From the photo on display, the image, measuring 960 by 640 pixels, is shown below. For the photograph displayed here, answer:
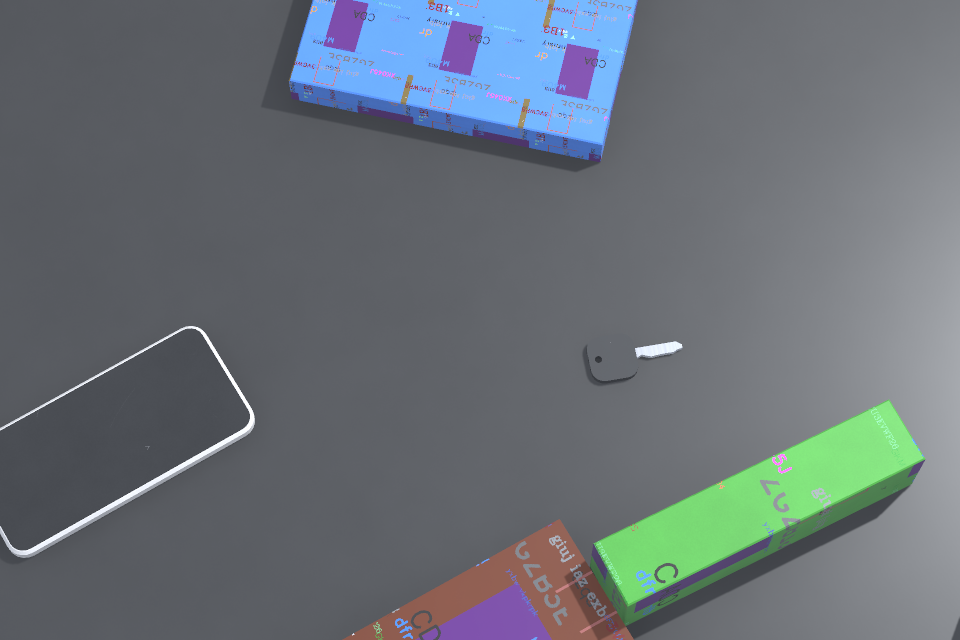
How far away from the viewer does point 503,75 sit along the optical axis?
128.5 cm

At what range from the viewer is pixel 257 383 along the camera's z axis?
4.064ft

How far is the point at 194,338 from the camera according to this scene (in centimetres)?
124.0

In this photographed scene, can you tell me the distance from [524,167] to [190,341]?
0.21 metres

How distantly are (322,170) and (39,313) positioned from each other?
7.01 inches

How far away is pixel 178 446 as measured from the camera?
3.990 ft

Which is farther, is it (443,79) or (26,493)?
(443,79)

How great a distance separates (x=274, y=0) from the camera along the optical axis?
4.365 ft

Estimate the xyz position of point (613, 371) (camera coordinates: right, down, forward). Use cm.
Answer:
(7.3, 2.8, 123.7)

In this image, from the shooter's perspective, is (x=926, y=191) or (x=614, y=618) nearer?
(x=614, y=618)

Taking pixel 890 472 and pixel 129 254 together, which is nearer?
pixel 890 472

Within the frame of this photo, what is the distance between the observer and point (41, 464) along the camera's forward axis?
1212 mm

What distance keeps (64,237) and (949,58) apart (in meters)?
0.52

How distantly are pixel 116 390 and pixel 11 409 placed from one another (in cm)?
5.9

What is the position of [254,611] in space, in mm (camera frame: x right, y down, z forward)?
(-119, 153, 1190)

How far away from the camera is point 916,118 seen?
1.30m

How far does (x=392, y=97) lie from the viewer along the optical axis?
127.9 cm
